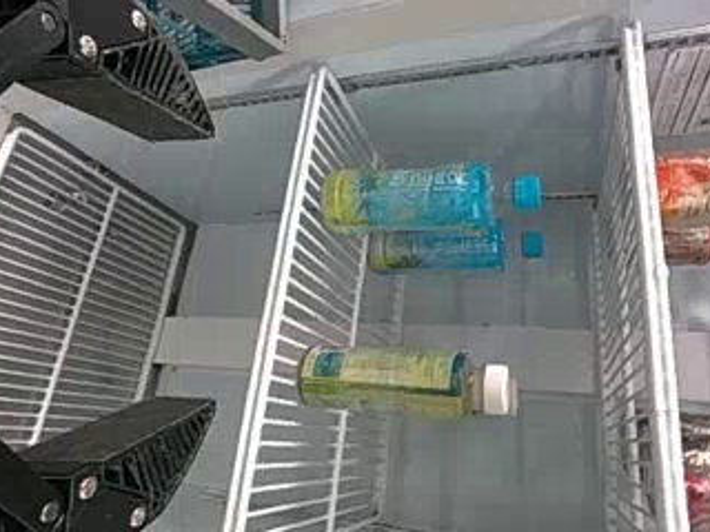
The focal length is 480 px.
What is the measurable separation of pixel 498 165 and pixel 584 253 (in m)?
0.18

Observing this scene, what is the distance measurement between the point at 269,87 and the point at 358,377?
33.5cm

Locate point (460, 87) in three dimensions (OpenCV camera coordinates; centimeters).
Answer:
(11.1, -18.8, 49.7)

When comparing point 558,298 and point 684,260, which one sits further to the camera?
point 558,298

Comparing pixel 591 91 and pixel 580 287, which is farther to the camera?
pixel 580 287

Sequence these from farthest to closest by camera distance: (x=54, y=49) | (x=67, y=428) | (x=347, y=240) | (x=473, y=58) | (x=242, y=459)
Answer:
(x=67, y=428) → (x=347, y=240) → (x=473, y=58) → (x=242, y=459) → (x=54, y=49)

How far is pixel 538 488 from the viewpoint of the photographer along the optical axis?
0.59m

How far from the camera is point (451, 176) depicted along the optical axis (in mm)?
430

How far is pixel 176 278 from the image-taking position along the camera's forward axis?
0.92 m

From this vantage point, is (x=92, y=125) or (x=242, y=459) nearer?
(x=242, y=459)

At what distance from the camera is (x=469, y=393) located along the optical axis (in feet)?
1.27

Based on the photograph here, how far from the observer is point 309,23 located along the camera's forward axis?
1.484ft

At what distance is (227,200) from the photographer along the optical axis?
0.84 meters

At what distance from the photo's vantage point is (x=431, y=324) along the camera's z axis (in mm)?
713

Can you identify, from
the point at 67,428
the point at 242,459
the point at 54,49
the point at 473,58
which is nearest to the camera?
the point at 54,49

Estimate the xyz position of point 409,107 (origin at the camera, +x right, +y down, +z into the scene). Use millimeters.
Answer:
(62, -179, 539)

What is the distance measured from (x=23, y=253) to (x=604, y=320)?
783 millimetres

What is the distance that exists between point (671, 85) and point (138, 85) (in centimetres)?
50.2

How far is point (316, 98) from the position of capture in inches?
18.28

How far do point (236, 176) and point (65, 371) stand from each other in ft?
1.24

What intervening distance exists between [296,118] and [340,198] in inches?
6.86

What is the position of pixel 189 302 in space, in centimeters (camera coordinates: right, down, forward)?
(-30.6, 6.8, 91.6)

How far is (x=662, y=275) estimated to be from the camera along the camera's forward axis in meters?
0.30
